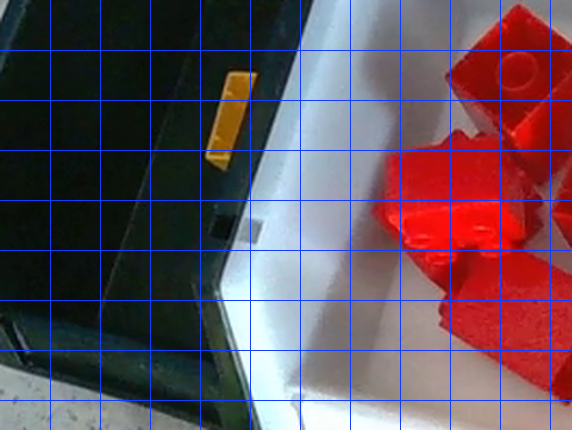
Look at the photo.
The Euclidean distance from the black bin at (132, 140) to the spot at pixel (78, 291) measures 6.3 cm.
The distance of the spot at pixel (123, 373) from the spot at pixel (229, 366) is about 5.9 cm.
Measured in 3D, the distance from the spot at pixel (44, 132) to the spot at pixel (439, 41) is 14.3 cm.
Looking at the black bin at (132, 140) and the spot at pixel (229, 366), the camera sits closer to the spot at pixel (229, 366).
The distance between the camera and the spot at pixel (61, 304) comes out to 33.4 cm.
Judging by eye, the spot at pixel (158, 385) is 28.2 cm from the camera.
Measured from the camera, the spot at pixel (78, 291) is 34.0 cm away.
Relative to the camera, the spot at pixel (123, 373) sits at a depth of 28.9 cm.
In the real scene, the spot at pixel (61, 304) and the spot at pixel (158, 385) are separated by 7.0 cm, point to point.
